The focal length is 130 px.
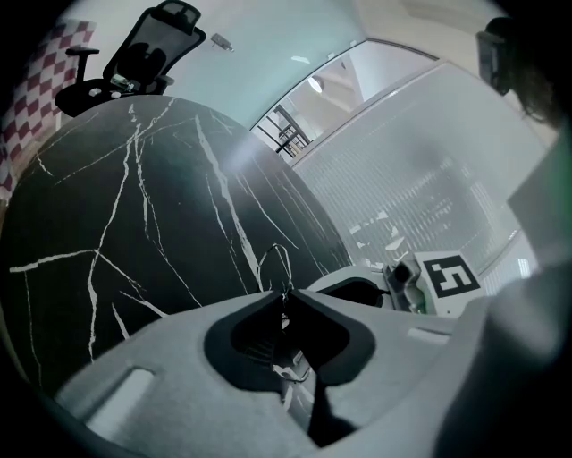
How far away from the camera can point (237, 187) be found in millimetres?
203

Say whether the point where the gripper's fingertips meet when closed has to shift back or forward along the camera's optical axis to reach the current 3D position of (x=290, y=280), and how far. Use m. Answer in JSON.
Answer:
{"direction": "forward", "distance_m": 0.073}

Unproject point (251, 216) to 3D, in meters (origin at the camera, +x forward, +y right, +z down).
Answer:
(0.194, -0.050, -0.017)

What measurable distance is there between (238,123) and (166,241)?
0.507 meters

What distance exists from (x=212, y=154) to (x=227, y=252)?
0.176 meters

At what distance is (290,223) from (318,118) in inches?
107.15

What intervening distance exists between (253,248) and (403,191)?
749 mm

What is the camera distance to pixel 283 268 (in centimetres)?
18.5

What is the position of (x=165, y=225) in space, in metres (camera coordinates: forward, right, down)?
(0.093, -0.103, -0.001)

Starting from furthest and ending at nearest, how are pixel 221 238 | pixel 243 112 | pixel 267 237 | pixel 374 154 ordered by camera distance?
1. pixel 243 112
2. pixel 374 154
3. pixel 267 237
4. pixel 221 238

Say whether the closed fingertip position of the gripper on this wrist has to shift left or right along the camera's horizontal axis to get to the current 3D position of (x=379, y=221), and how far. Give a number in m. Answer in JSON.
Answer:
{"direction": "right", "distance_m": 0.452}

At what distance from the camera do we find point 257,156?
1.187 feet

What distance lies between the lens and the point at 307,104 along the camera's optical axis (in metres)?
1.802

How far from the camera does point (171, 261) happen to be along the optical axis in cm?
8.4

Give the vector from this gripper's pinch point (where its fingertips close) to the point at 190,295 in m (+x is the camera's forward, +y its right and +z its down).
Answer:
(-0.027, -0.079, -0.002)

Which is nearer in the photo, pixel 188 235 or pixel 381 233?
pixel 188 235

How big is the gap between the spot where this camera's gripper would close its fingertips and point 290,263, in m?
0.093

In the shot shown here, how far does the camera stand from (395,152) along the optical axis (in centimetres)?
55.3

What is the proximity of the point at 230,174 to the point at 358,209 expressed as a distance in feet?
2.124

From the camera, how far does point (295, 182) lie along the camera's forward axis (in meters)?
0.517

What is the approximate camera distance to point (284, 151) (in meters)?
2.214

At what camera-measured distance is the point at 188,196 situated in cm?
12.5

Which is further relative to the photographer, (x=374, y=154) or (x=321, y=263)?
(x=374, y=154)

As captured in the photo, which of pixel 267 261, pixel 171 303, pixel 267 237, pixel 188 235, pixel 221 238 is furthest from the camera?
pixel 267 237

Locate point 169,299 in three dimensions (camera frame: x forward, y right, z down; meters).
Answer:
(0.069, -0.080, 0.050)

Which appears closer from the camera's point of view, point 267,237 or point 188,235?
point 188,235
